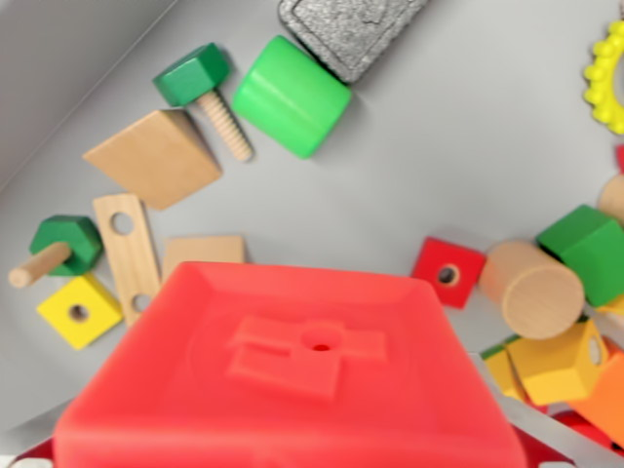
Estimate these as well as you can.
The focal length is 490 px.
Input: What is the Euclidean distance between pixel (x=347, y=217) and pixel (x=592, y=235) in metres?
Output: 0.130 m
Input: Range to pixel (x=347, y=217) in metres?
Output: 0.288 m
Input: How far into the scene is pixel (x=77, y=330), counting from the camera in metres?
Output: 0.295 m
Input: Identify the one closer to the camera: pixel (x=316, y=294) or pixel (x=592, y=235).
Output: Pixel (x=316, y=294)
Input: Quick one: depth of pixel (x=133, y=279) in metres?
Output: 0.291 m
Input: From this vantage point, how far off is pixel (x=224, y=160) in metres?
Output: 0.276 m
